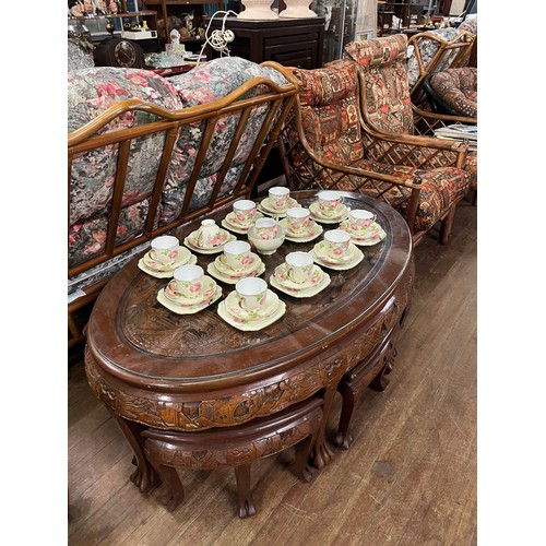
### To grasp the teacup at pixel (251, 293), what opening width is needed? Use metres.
0.08

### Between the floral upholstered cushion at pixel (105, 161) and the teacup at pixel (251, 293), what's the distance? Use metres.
0.55

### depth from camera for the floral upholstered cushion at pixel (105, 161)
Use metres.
1.69

